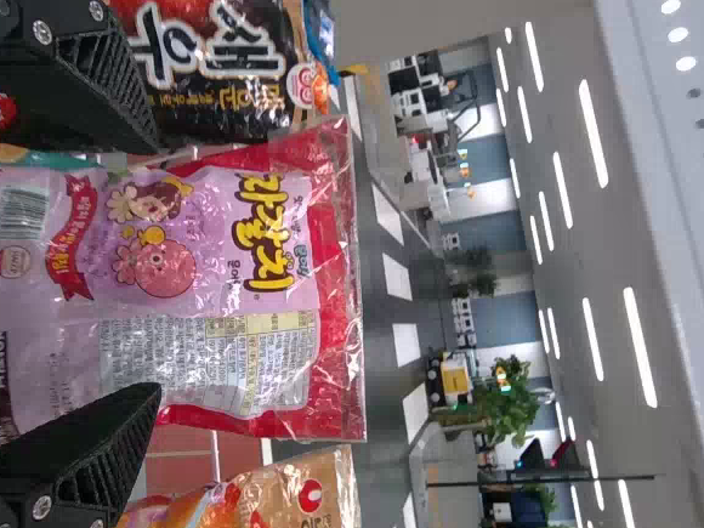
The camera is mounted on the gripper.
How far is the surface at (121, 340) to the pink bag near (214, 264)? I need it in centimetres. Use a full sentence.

distance from the surface at (121, 340) to the pink bag near (214, 264) is roughly 5.1 centimetres

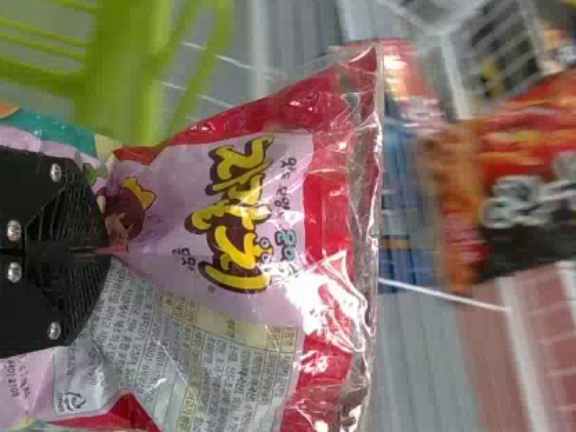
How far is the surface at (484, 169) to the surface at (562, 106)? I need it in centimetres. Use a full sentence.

distance from the surface at (484, 169) to the surface at (562, 106) is roughly 7.1 centimetres

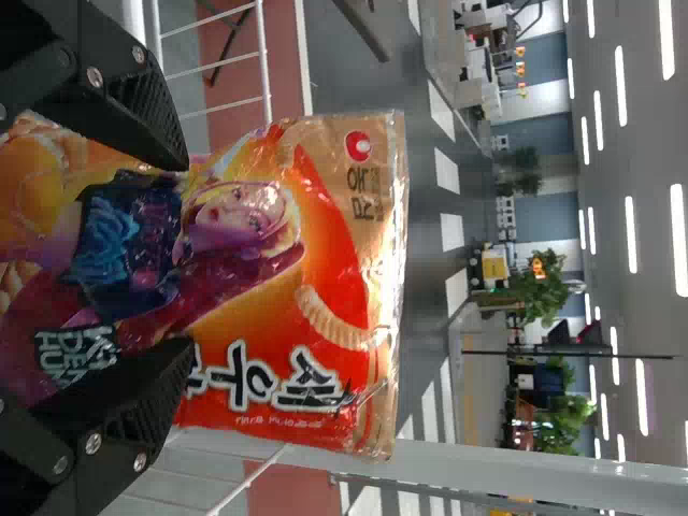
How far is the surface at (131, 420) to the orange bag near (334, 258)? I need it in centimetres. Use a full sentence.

distance from the surface at (131, 420) to the orange bag near (334, 258) is roughly 8.9 centimetres

